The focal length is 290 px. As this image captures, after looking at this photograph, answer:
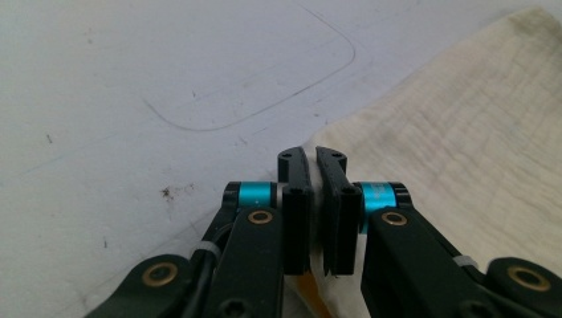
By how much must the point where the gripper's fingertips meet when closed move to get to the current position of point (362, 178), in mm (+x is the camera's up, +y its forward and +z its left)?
(-2, 9, -24)

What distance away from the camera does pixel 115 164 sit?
4.73 inches

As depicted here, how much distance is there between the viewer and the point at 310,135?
5.75 inches

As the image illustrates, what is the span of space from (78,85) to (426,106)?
0.192 m

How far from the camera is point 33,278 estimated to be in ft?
0.300

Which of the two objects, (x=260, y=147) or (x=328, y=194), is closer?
(x=328, y=194)

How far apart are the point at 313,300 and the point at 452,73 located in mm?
193

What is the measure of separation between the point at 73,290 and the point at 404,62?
0.737 feet

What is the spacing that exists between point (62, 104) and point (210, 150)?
0.074m

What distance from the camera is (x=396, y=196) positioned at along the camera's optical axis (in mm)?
80

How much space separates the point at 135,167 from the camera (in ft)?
0.397

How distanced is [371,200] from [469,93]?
0.163 meters

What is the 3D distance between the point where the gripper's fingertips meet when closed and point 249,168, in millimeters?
30

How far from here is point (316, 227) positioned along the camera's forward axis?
8.7cm

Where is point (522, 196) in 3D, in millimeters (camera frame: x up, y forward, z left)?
(-20, 147, -125)

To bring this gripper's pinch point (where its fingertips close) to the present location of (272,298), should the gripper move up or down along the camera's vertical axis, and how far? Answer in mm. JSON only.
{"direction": "down", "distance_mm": 17}

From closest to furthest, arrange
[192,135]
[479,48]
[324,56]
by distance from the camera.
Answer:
[192,135], [324,56], [479,48]

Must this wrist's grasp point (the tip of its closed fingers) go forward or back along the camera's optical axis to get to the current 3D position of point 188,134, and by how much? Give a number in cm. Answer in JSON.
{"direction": "forward", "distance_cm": 2.3}

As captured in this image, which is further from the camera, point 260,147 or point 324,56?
point 324,56

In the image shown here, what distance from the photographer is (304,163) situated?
0.098 m

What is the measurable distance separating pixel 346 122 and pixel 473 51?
0.152 m

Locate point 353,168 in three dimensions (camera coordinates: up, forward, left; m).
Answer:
(-0.005, 0.126, -0.032)

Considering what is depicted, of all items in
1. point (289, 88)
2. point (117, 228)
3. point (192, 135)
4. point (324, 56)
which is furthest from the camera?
point (324, 56)

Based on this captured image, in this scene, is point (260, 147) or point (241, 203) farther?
point (260, 147)

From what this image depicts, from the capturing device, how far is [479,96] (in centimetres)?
19.3

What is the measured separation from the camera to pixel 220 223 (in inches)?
3.03

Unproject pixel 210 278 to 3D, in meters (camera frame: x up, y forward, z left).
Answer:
(-0.026, 0.060, 0.015)
